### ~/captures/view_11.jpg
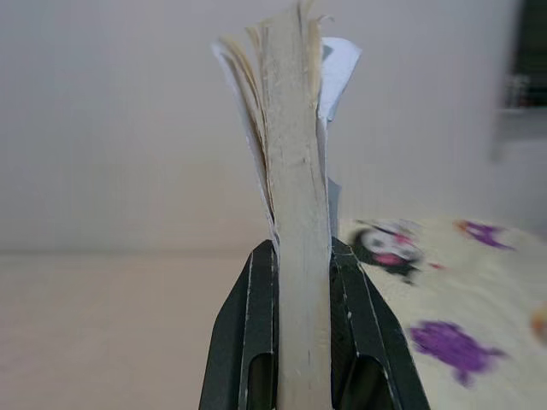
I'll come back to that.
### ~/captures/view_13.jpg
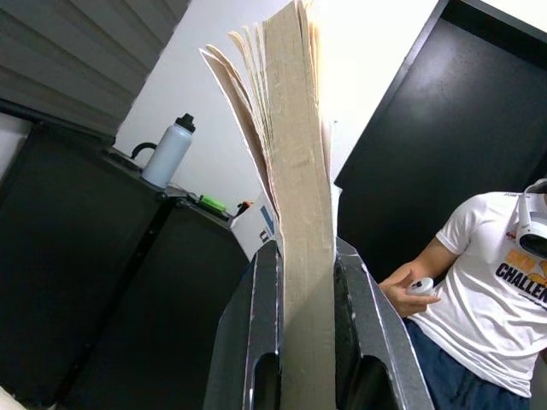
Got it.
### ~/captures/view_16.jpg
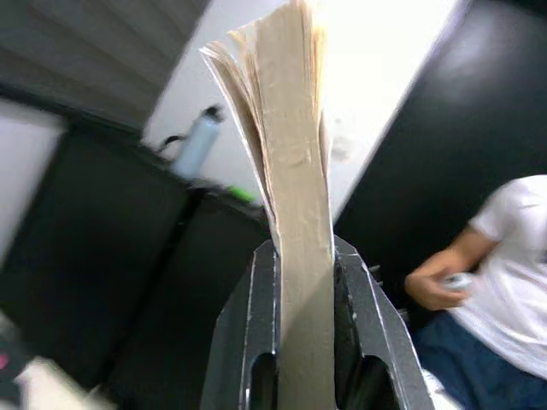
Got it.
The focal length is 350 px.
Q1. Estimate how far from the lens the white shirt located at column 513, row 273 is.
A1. approximately 94.7 centimeters

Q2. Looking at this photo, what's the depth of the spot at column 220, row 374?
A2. approximately 6.2 centimeters

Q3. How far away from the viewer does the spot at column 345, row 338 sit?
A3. approximately 7.2 centimeters

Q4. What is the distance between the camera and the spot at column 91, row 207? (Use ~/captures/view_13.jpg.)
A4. approximately 93.7 centimeters

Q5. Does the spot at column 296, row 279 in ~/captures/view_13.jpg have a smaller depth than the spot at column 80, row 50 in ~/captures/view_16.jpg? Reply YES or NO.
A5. YES

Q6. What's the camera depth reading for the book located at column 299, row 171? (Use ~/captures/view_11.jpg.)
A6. approximately 9.7 centimeters

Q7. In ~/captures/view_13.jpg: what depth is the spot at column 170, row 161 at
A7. approximately 101.7 centimeters

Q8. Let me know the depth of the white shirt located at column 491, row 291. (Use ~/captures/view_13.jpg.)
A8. approximately 96.1 centimeters

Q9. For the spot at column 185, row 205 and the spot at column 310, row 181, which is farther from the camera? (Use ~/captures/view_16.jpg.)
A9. the spot at column 185, row 205

